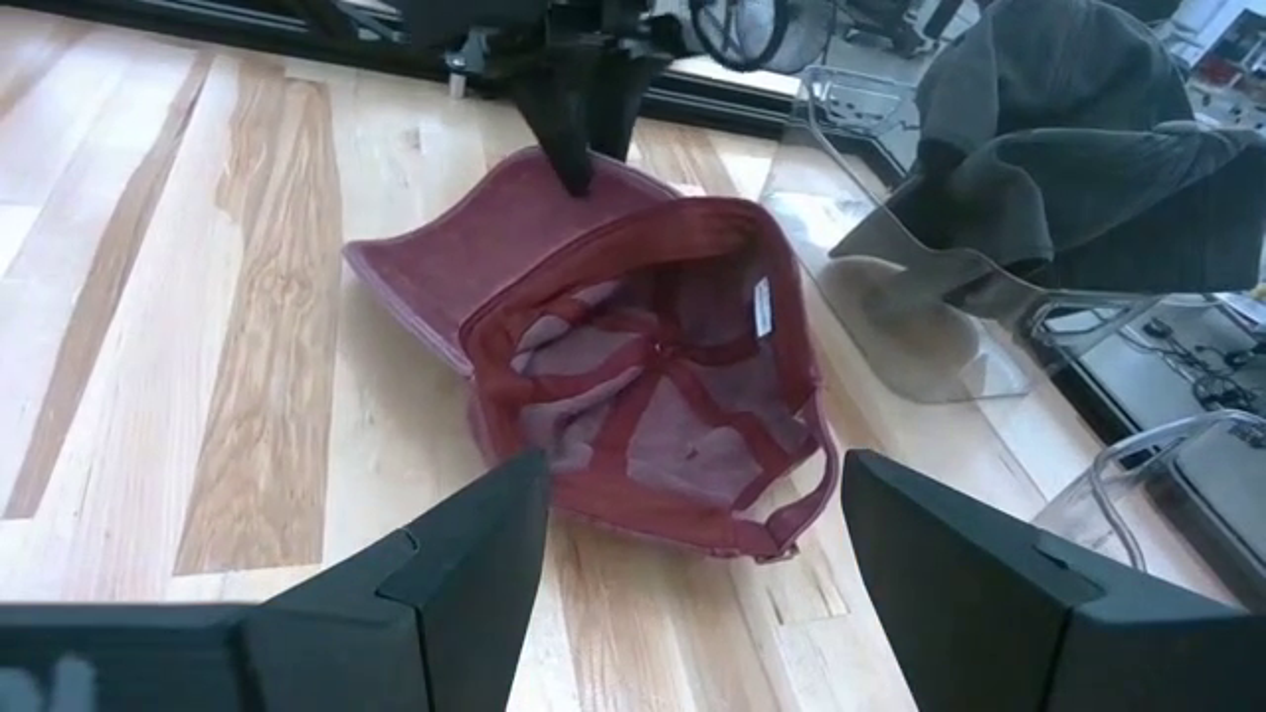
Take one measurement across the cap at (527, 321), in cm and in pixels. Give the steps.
True size: about 21.7 cm
Endpoints: (358, 274), (821, 403)
Size in the image = sqrt((821 - 358)^2 + (403 - 274)^2) = 481 px
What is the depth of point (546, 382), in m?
0.322
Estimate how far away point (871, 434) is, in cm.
37.9
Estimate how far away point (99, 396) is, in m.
0.252
